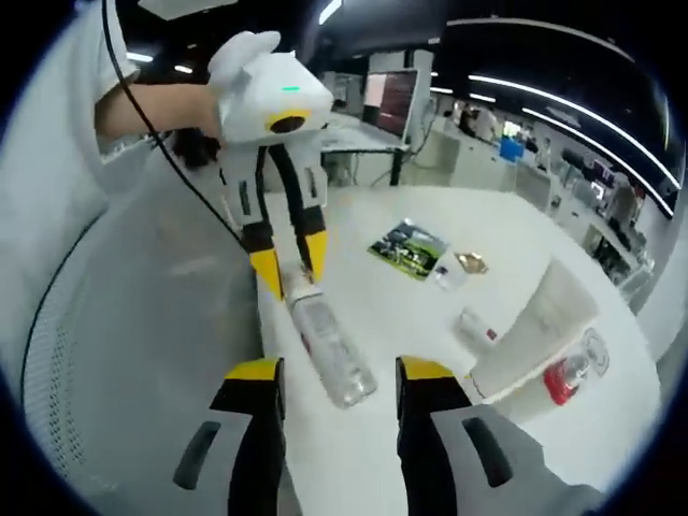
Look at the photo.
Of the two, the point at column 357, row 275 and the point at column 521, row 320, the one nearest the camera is the point at column 521, row 320.
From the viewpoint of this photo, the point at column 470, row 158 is 233.0 centimeters away.
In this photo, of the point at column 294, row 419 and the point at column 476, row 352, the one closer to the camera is the point at column 294, row 419.
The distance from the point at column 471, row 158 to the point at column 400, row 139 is 244.5 centimeters.
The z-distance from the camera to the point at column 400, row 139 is 57.5 centimeters.
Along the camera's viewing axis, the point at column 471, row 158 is 230.9 centimeters out.
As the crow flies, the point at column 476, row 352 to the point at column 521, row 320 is 14.1 centimeters.
